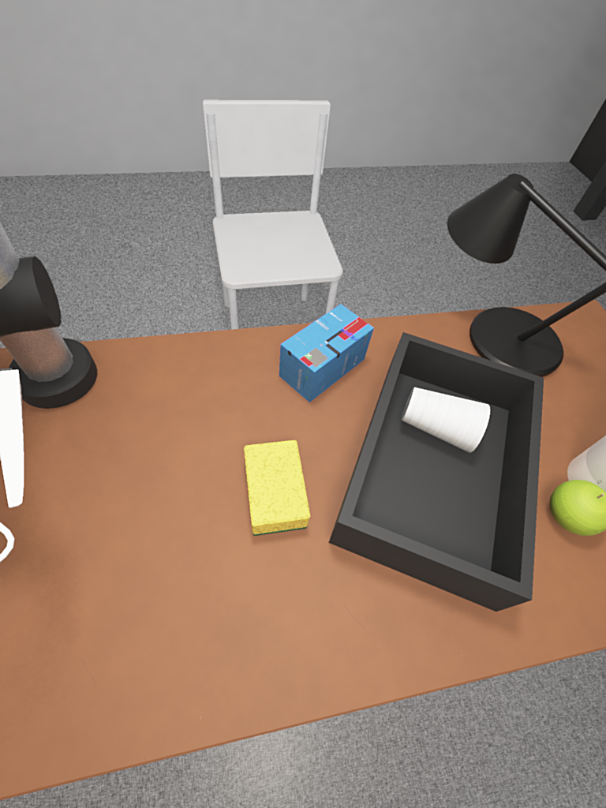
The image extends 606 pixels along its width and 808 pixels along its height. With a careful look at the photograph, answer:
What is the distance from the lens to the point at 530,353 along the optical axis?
26.47 inches

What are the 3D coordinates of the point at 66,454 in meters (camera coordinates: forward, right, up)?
(0.529, -0.301, -0.064)

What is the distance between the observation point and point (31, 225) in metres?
2.24

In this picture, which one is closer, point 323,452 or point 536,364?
point 323,452

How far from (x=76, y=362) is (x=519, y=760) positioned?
1465 millimetres

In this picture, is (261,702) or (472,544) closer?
(261,702)

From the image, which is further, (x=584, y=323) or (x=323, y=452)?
(x=584, y=323)

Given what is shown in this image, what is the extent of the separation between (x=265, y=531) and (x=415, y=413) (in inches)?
9.59

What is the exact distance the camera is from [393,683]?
418mm

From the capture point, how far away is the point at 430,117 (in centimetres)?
272.3

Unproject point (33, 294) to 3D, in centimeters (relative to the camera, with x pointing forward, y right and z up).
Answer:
(44.3, -28.8, 11.7)

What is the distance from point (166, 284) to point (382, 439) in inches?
71.08

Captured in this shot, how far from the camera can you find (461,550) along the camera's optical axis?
49.6 centimetres

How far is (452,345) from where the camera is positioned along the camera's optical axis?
2.275ft

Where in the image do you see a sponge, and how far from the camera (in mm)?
(275, 488), 483 mm

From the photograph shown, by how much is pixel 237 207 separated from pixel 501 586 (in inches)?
100.65

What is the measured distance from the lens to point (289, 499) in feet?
1.56

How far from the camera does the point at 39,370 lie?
1.733ft
